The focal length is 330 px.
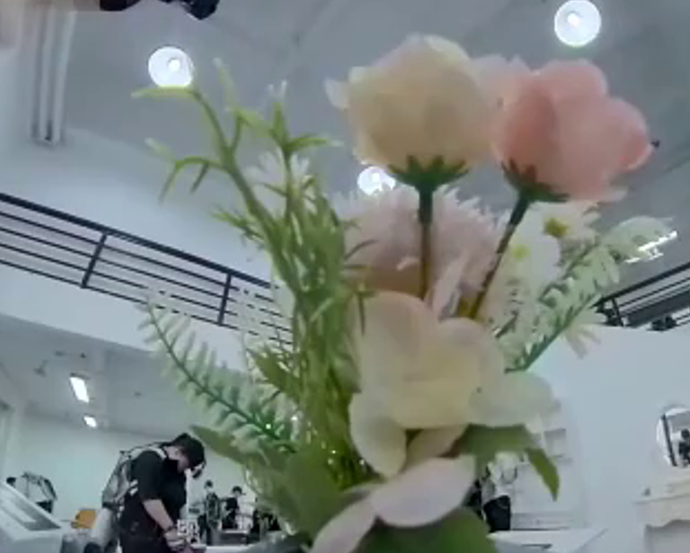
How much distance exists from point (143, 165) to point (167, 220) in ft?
3.196

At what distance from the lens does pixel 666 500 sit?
1601 mm

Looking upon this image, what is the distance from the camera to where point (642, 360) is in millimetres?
2438

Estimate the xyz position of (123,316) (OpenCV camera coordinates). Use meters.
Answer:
(-2.235, 0.307, 3.121)

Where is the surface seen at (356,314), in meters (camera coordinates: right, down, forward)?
(0.003, 0.010, 0.093)

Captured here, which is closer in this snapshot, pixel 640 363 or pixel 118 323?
pixel 640 363

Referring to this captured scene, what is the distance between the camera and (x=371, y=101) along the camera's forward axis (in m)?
0.094

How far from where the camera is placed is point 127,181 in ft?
13.203

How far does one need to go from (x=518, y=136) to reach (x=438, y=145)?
23mm

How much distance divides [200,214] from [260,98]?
5.196 ft

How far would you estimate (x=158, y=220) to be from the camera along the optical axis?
155.17 inches

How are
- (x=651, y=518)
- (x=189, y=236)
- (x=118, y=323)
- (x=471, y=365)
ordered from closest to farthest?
(x=471, y=365) < (x=651, y=518) < (x=118, y=323) < (x=189, y=236)

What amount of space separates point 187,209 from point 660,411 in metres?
5.674

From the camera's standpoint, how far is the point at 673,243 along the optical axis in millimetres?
3769

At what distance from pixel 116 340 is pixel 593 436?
15.611 ft

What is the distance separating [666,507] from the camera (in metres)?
1.574

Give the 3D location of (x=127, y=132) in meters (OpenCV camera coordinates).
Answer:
(-2.788, -1.953, 4.048)

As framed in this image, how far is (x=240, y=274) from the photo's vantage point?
397.4 cm

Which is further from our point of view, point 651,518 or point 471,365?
point 651,518

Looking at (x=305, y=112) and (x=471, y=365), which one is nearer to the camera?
(x=471, y=365)

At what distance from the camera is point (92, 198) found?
11.990 ft

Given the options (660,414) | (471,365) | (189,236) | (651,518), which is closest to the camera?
(471,365)

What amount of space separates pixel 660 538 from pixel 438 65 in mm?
3715
